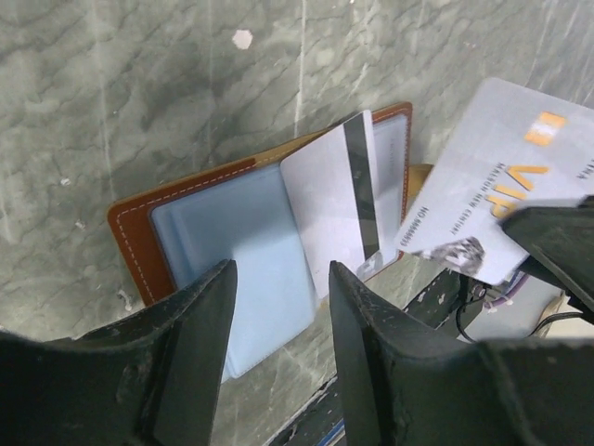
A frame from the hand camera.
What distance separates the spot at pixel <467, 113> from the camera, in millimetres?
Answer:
126 millimetres
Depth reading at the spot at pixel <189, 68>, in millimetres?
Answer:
120 millimetres
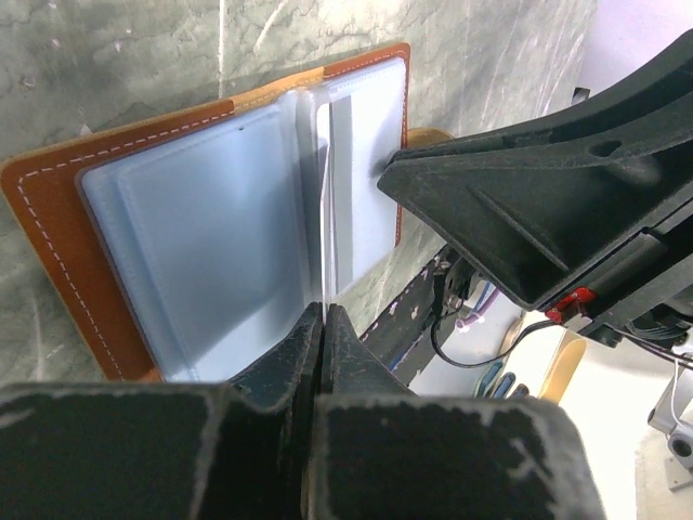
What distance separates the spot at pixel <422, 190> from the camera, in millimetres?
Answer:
168 millimetres
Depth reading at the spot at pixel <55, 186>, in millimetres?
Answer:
92 millimetres
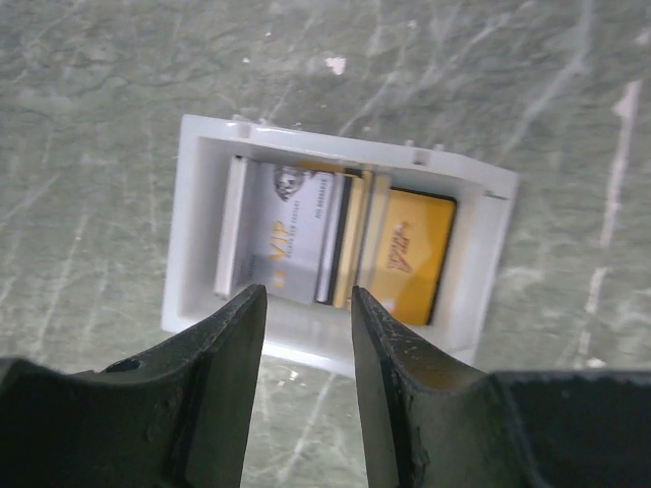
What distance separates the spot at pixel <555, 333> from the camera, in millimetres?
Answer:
260 millimetres
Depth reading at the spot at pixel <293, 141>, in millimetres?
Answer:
197 millimetres
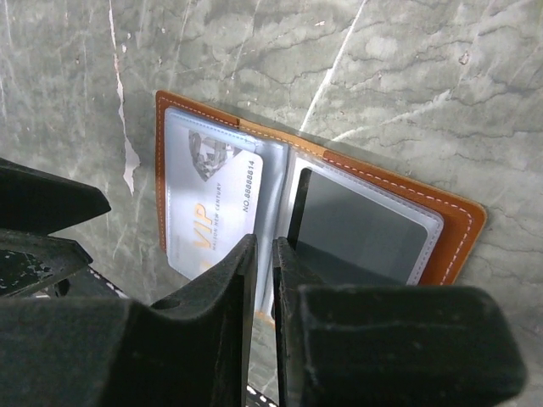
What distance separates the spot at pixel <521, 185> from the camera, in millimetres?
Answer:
99 millimetres
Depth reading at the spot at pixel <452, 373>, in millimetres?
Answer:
29 millimetres
